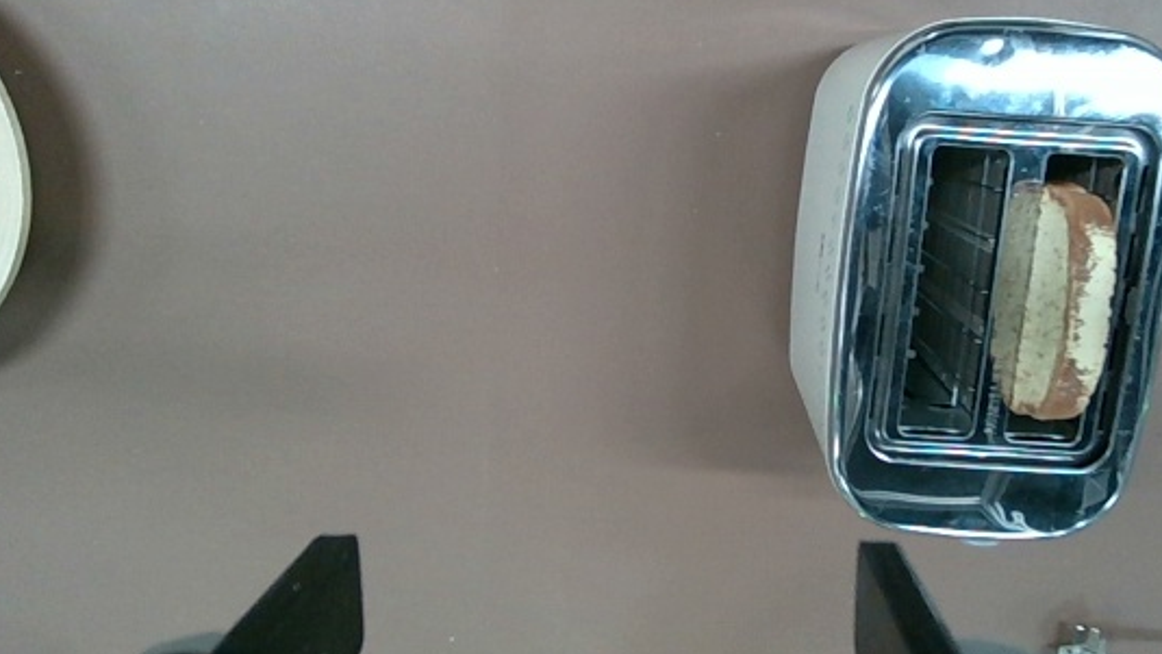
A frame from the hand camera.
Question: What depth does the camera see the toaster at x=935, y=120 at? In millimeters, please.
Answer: Approximately 375 mm

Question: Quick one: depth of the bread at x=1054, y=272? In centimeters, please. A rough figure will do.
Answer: Approximately 38 cm

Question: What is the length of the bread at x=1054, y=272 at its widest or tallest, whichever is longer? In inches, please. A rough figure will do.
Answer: Approximately 4 in

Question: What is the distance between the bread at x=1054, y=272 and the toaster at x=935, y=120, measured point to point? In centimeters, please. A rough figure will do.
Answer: Approximately 9 cm

